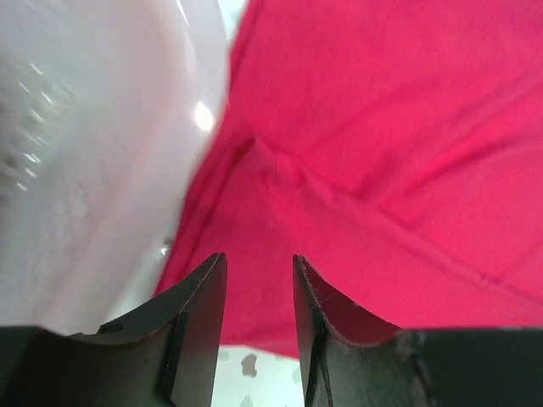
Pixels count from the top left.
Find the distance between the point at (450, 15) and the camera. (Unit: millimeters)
215
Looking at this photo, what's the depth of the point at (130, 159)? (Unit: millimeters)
170
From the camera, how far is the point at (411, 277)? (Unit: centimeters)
26.0
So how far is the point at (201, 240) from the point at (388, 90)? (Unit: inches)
5.9
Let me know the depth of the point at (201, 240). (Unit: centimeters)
19.2
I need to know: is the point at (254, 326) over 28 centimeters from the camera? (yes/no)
no
